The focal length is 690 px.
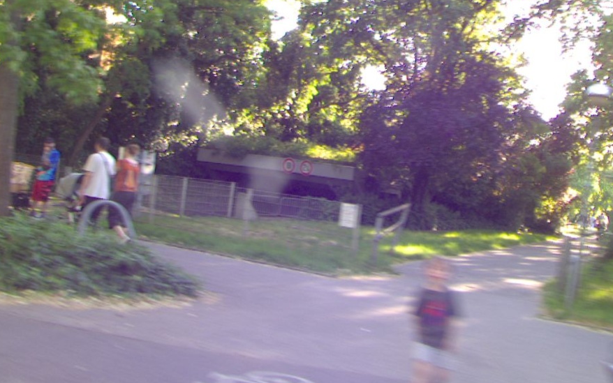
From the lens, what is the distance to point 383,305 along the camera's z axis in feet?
30.6

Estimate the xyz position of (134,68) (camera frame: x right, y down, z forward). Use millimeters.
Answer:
(-4967, -3470, 20375)

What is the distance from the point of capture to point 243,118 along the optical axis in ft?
107

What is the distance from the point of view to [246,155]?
2892cm

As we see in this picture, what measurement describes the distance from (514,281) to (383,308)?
550 cm

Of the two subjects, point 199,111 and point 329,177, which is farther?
point 199,111

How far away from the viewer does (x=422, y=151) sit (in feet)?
76.2

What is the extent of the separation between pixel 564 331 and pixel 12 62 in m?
7.95

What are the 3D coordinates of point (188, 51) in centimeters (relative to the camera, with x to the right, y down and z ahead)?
(-432, -500, 2576)

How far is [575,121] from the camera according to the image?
1653 inches

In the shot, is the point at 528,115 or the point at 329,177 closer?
the point at 528,115

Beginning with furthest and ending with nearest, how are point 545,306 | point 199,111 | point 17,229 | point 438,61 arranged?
point 199,111, point 438,61, point 545,306, point 17,229

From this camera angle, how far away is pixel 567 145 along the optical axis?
41043 mm

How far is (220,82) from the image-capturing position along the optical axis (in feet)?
99.0

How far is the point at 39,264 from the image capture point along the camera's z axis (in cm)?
798

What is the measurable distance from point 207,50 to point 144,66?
489 cm

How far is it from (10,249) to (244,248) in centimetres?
512

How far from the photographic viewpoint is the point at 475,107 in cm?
2407

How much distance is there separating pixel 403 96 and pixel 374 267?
529 inches

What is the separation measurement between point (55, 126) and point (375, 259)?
735 inches

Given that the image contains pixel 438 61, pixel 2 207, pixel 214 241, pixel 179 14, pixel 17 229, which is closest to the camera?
pixel 17 229

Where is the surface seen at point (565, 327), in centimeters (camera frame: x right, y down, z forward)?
(361, 182, 938)
